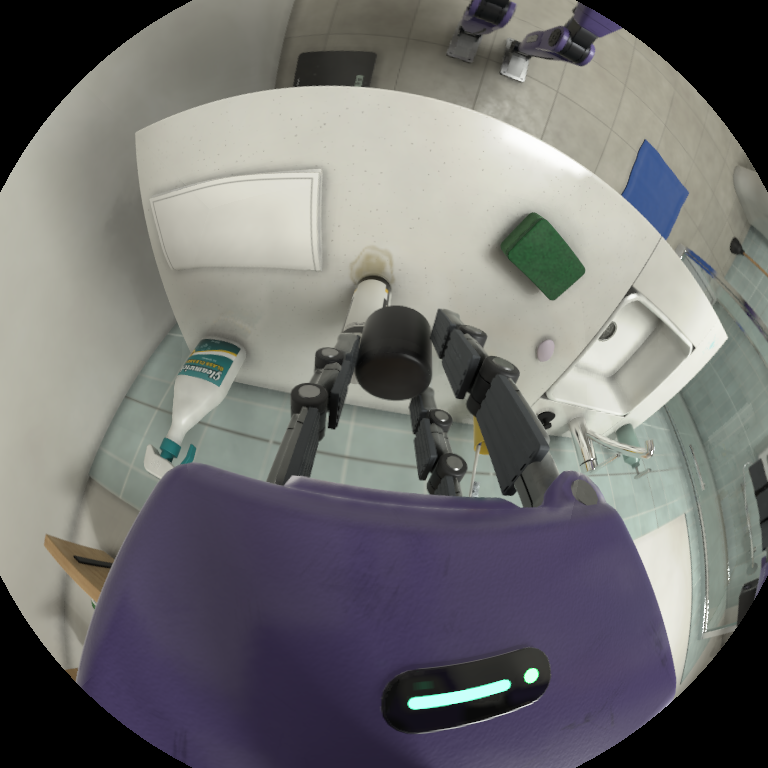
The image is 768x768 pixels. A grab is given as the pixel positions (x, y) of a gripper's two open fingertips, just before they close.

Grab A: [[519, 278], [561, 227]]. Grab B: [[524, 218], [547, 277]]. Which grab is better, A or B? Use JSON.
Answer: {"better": "A", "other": "finger_hits_object"}

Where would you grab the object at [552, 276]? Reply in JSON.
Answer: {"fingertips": [[518, 276], [564, 231]]}

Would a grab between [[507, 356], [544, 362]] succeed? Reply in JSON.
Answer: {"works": false, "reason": "slips"}

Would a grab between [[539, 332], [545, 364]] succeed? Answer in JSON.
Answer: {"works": true}

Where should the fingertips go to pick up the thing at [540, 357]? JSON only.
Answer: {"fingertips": [[541, 366], [546, 329]]}

